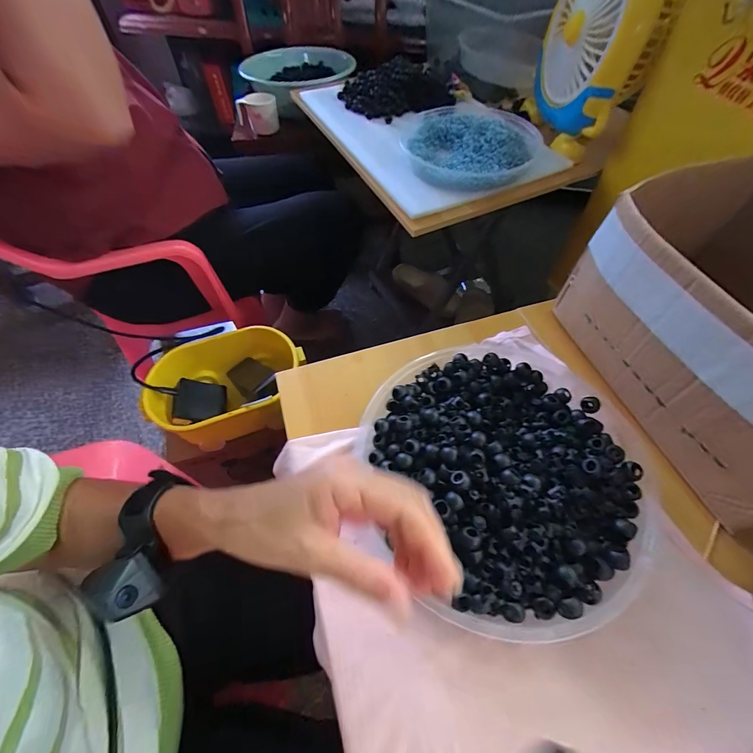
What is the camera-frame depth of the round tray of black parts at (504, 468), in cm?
30.0
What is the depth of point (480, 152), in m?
0.604
